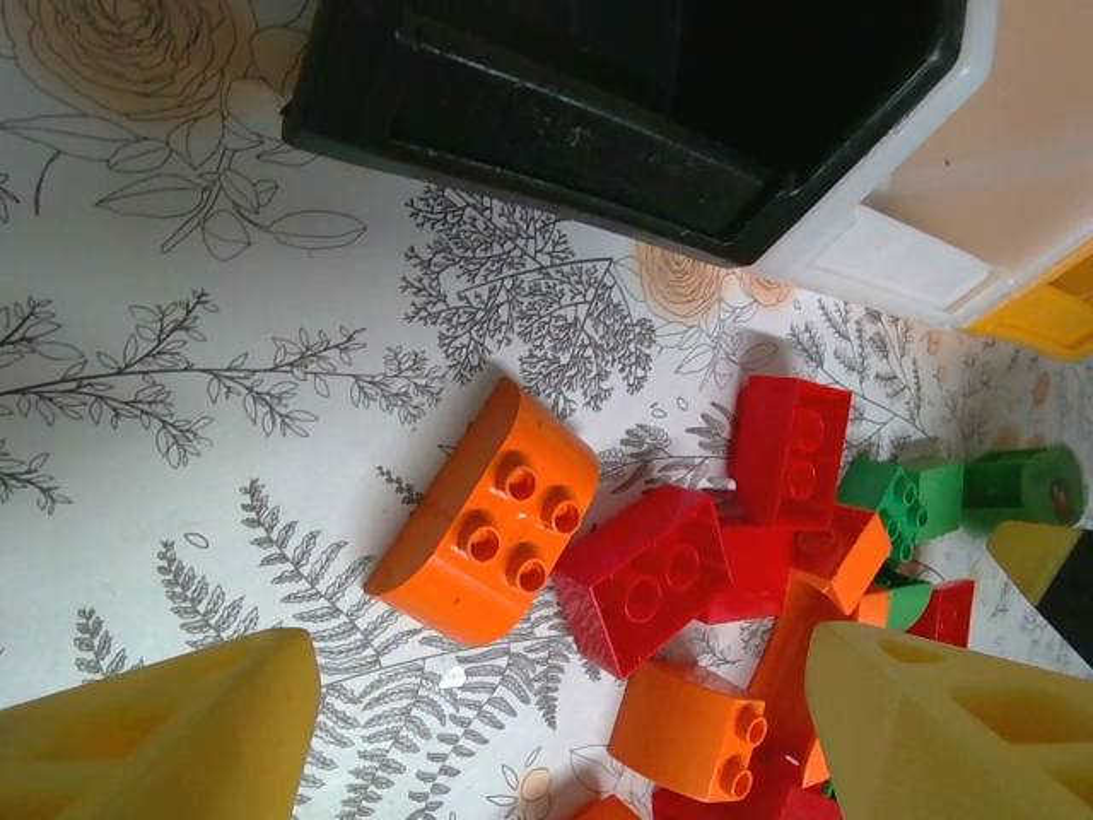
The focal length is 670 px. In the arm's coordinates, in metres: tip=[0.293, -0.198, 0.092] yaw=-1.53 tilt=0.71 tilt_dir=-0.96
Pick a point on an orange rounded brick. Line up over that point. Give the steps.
Orange rounded brick: pixel (480, 545)
Going straight down, the gripper lands at: (368, 535)
Gap right in the image: about 0.019 m
Gap up in the image: about -0.002 m
Image right, in the arm's axes = (cos(yaw), sin(yaw)) = (cos(-1.53), sin(-1.53)) = (0.041, -0.999)
Image up, in the arm's axes = (-sin(yaw), cos(yaw)) = (0.999, 0.041)
Move = gap right * image right + gap up * image up = 0.019 * (0.041, -0.999) + (-0.002) * (0.999, 0.041) = (-0.001, -0.019) m
Target = tip + move = (0.293, -0.198) + (-0.001, -0.019) = (0.292, -0.217) m
Distance to move = sqrt((-0.001)^2 + (-0.019)^2) = 0.019 m
Already lined up (within 0.02 m)? 0.019 < 0.02, so yes
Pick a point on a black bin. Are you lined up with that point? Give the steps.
Black bin: pixel (779, 101)
Going straight down, the gripper lands at: (368, 535)
Gap right in the image: about 0.095 m
Gap up in the image: about 0.104 m
Image right, in the arm's axes = (cos(yaw), sin(yaw)) = (cos(-1.53), sin(-1.53)) = (0.041, -0.999)
Image up, in the arm's axes = (-sin(yaw), cos(yaw)) = (0.999, 0.041)
Move = gap right * image right + gap up * image up = 0.095 * (0.041, -0.999) + 0.104 * (0.999, 0.041) = (0.108, -0.091) m
Target = tip + move = (0.293, -0.198) + (0.108, -0.091) = (0.401, -0.289) m
Distance to move = sqrt(0.108^2 + (-0.091)^2) = 0.141 m
Lined up (within 0.02 m)? 0.141 >= 0.02, so no
